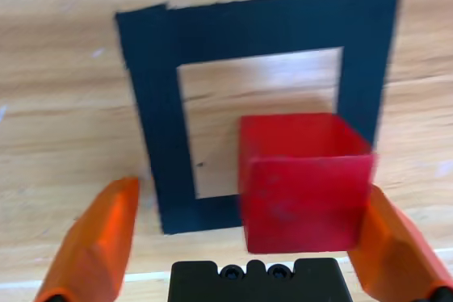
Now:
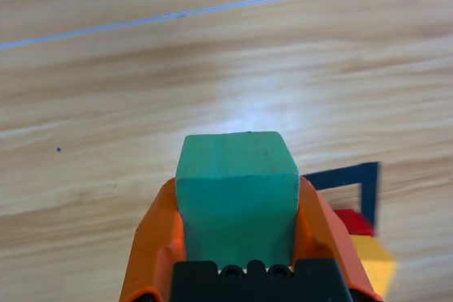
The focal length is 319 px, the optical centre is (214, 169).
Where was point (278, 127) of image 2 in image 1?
out of view
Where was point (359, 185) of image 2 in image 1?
[339, 54]
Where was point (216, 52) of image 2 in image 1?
out of view
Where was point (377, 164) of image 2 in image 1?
out of view
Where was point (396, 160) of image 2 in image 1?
out of view
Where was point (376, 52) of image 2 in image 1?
out of view
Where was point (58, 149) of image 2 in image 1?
out of view
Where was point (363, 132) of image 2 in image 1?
out of view
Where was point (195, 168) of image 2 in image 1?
moved
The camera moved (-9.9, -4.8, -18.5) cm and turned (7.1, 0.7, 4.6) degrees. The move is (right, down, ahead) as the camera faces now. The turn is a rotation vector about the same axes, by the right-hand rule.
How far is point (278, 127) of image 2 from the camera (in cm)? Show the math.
Match in image 1: out of view, so can't triangulate
Estimated depth ~ 28.5 cm
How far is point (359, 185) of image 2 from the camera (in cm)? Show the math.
Match in image 1: (339, 54)
Lens distortion: small
With the camera's turn undone = (339, 54) rotated by (-7.1, -0.7, -4.6) degrees = (322, 88)
Parallax in y = 88 - 185 = -97 px
Pixels from centre = 88 - 169 = -81 px
Depth = (focal length * move down - pixels from centre * move ahead) / parallax = (319 * (-4.8) - (-81) * (-18.5)) / (-97) = (-1531.2 - 1498.5) / (-97) = -3029.7 / (-97) = 31.2 cm
